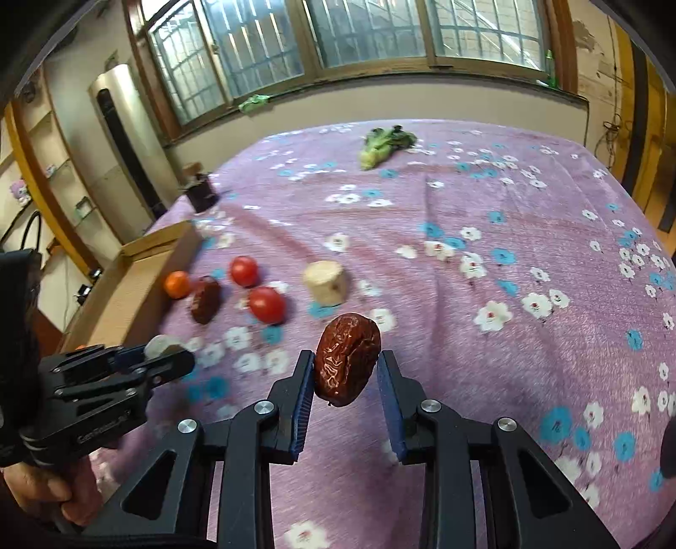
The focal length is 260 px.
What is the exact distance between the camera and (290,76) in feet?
3.802

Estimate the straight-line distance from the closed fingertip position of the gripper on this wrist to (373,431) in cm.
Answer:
4.9

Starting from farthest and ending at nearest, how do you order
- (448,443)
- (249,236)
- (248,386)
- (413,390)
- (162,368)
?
(249,236) → (248,386) → (162,368) → (413,390) → (448,443)

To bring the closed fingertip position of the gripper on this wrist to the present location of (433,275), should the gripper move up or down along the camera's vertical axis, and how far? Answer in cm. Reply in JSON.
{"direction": "up", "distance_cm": 4.9}

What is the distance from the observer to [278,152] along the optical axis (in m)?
0.537

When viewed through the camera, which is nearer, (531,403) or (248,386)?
(531,403)

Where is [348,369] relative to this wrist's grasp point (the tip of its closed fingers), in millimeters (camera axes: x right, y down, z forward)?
(0, -2, -19)

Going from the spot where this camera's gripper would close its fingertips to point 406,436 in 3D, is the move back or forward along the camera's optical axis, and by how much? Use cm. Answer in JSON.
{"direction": "back", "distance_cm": 6.1}

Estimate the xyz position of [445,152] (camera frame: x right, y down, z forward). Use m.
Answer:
(0.166, -0.229, 0.365)

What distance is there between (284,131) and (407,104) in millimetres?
712

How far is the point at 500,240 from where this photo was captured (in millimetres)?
212

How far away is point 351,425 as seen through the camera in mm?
141

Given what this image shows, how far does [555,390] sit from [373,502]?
0.127m

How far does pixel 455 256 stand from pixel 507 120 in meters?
1.178

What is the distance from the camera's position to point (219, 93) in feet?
4.338

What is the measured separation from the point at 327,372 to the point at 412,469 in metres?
0.078

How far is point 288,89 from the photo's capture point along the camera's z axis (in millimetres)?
1085

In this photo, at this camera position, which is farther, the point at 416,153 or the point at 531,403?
the point at 416,153

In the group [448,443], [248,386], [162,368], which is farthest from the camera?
[248,386]

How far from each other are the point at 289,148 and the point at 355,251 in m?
0.446

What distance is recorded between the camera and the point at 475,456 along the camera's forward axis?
6.2cm

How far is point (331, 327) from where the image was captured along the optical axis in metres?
0.122

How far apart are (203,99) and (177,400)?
2.220m

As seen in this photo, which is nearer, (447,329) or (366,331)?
(366,331)

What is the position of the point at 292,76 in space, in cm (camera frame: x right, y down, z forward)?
(-31.7, -130.4, 115.6)

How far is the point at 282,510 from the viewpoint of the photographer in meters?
0.110

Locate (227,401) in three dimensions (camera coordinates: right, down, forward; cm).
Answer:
(-8.6, 8.1, 16.5)
